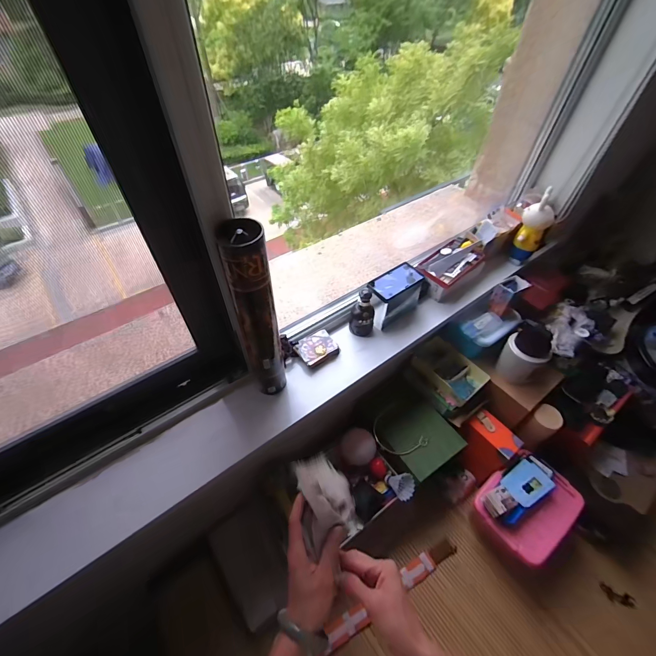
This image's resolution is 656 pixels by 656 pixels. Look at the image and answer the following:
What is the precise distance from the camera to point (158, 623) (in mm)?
795

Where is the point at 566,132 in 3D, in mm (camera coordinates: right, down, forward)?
(665, -544, 917)

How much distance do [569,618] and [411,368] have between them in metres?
0.732

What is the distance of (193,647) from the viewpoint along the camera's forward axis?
2.645ft

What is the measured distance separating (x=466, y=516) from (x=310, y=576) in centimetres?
75.0

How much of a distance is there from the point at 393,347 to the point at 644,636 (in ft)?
3.122

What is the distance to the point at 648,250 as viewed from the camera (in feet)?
4.328

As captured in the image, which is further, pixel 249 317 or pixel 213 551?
pixel 213 551

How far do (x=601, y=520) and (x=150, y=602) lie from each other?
1.209 m

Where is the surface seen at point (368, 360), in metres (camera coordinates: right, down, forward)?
(0.101, 0.081, 0.814)

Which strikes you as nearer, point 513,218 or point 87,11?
point 87,11

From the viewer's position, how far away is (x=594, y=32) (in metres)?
0.786

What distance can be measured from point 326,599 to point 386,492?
1.621ft

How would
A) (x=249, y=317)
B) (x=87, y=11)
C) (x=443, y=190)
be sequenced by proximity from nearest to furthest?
(x=87, y=11)
(x=249, y=317)
(x=443, y=190)

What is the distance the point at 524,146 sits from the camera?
1.005m

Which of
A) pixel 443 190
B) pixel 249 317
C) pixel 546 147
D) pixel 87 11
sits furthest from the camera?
pixel 443 190

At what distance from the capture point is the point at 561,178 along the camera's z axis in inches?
38.45

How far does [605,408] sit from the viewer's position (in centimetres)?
93.5

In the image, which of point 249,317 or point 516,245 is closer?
point 249,317

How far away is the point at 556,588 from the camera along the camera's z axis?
866mm

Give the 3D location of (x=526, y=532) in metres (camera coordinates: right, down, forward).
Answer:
(0.501, 0.515, 0.832)

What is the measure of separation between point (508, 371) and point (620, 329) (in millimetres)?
504

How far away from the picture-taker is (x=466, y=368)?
97.8 centimetres
